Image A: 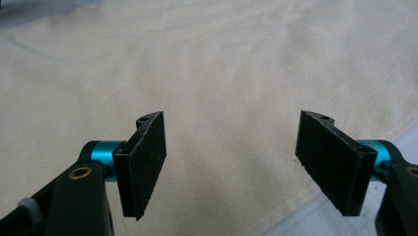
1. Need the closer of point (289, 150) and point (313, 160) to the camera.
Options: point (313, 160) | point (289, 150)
point (313, 160)
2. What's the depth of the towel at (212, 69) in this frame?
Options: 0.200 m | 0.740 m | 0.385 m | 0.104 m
0.200 m
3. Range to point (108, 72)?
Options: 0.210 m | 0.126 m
0.210 m
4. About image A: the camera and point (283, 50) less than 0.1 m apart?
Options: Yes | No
No
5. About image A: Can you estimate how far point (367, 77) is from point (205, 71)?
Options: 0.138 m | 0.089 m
0.138 m
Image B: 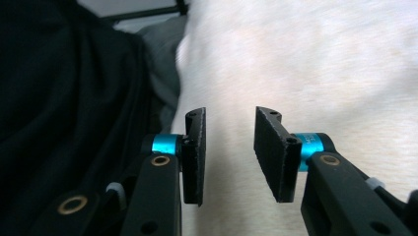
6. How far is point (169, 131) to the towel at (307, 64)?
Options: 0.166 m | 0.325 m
0.166 m
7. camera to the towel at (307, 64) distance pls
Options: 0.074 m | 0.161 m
0.161 m
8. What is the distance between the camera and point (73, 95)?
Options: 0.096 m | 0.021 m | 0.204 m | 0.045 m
0.204 m
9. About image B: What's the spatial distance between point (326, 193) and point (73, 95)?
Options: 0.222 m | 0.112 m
0.222 m
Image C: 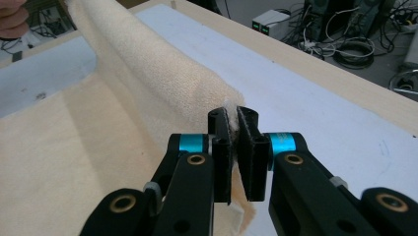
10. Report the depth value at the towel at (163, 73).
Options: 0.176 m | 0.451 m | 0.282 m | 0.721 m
0.176 m
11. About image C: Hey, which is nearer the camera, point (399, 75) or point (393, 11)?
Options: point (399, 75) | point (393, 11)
point (399, 75)
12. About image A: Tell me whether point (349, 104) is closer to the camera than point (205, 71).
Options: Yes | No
Yes
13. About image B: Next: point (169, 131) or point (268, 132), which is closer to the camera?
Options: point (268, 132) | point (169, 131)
point (268, 132)
